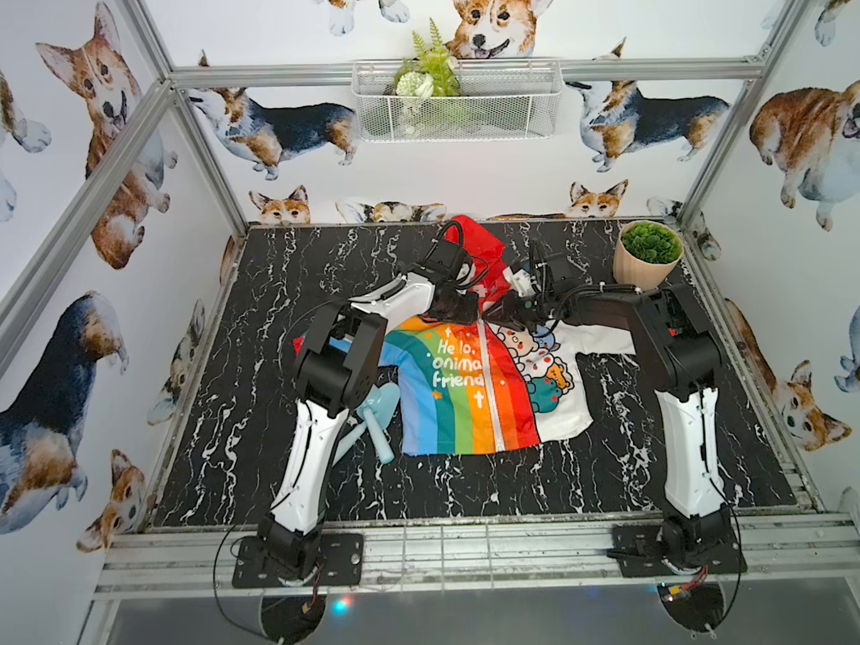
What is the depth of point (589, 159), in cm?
114.0
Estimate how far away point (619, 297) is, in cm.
69.4
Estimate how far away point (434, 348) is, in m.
0.98
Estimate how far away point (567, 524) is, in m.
0.80
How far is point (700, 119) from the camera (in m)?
1.06
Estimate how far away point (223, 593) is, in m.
0.73
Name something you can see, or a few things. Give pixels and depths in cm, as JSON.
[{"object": "aluminium front mounting rail", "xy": [525, 561], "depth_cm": 75.2}, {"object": "white wire mesh basket", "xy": [527, 105], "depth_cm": 87.3}, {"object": "pink pot with green plant", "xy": [647, 253], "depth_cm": 102.8}]
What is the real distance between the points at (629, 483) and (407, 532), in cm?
39.6
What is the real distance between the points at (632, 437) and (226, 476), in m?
0.74
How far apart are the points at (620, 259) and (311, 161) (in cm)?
75.7
